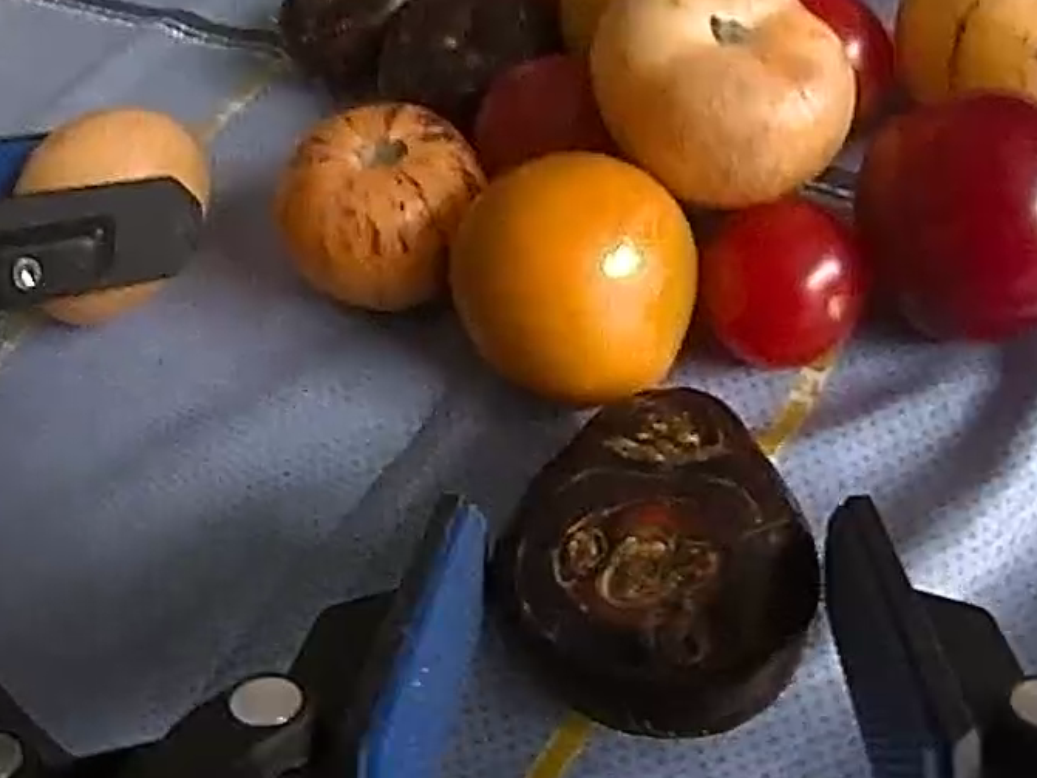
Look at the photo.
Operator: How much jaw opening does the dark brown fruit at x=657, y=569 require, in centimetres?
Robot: ~4.0cm
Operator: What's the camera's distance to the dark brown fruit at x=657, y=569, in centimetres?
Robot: ~11.5cm
